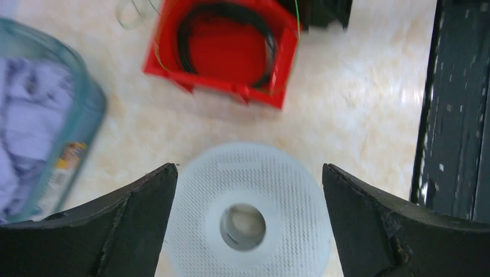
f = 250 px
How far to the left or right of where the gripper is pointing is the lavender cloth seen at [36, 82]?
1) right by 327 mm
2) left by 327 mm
2
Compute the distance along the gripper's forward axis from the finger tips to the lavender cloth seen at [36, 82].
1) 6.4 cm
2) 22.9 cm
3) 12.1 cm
2
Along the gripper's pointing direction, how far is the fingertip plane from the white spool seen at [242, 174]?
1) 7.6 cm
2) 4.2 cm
1
